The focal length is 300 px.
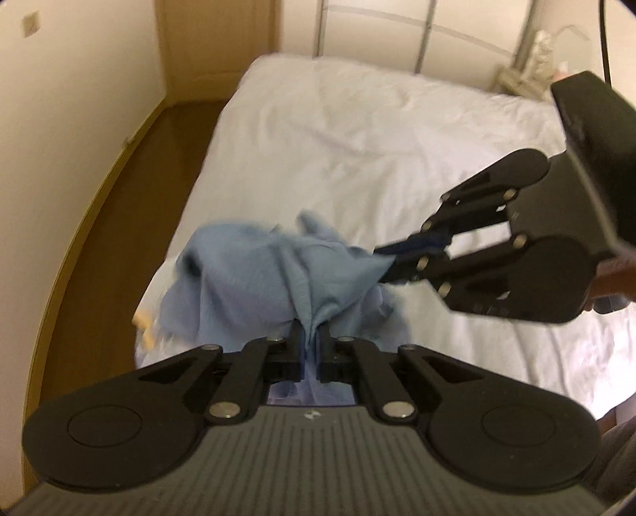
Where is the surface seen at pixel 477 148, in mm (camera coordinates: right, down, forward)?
(503, -341, 771)

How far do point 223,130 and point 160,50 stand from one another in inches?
73.88

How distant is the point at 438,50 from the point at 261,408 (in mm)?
2351

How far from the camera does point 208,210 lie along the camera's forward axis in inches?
21.12

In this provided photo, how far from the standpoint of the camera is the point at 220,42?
5.444 feet

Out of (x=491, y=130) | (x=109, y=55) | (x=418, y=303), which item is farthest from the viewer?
(x=109, y=55)

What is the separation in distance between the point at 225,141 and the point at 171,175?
1.147m

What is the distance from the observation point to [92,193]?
4.256ft

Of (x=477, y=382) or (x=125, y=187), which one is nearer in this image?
(x=477, y=382)

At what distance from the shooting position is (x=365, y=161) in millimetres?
636

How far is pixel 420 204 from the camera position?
581 millimetres

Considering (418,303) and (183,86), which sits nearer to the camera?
(418,303)

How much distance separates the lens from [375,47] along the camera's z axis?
5.464ft

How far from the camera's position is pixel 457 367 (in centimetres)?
8.0

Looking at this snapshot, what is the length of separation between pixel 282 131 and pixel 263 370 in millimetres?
693

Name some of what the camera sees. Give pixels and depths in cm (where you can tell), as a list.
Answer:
- cream wall (80, 79)
- white bed (357, 151): 65.6 cm
- light blue garment (254, 278)

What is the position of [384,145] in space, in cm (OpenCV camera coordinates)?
(17.3, -27.9, 68.2)

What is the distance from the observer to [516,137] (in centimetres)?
89.4
